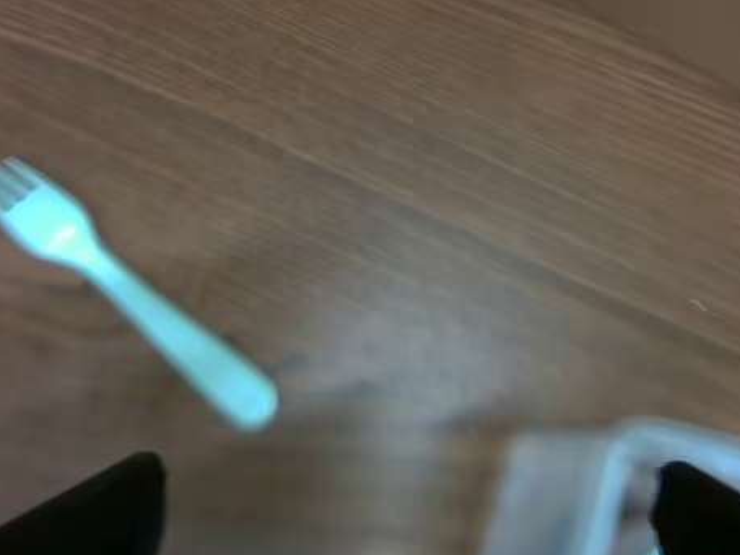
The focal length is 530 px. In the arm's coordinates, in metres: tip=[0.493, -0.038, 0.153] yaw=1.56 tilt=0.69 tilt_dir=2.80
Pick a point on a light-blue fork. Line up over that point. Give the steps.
Light-blue fork: pixel (43, 217)
Spot straight below the gripper: (323, 425)
Offset right in the image ~ -0.125 m
Offset up in the image ~ 0.089 m
Image right, in the arm's axes = (cos(yaw), sin(yaw)) = (cos(1.56), sin(1.56)) = (0.011, 1.000)
Image up, in the arm's axes = (-sin(yaw), cos(yaw)) = (-1.000, 0.011)
Move = offset right * image right + offset up * image up = -0.125 * (0.011, 1.000) + 0.089 * (-1.000, 0.011) = (-0.090, -0.124) m
New position = tip + move = (0.493, -0.038) + (-0.090, -0.124) = (0.403, -0.162) m
Length of the move = sqrt((-0.090)**2 + (-0.124)**2) = 0.153 m
Lined up before moving (within 0.02 m)? 0.153 >= 0.02, so no
